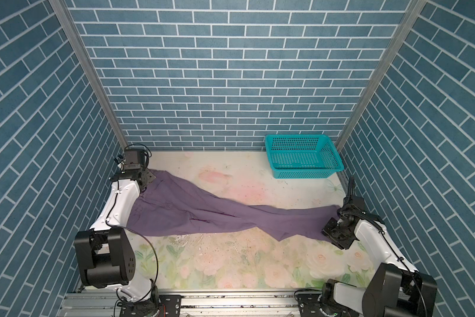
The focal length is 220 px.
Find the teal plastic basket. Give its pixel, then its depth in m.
(296, 156), 1.217 m
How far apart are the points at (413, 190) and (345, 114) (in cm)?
47.9
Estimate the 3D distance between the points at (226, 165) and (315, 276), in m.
0.644
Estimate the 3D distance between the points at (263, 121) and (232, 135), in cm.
18.1
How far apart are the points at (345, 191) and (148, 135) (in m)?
1.074
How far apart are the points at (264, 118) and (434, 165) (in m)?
0.666
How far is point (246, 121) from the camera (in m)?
1.119
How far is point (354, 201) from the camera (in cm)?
70.2
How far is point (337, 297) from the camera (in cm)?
63.7
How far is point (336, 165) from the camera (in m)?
1.077
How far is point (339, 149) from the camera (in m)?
1.236
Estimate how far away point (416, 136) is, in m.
0.749
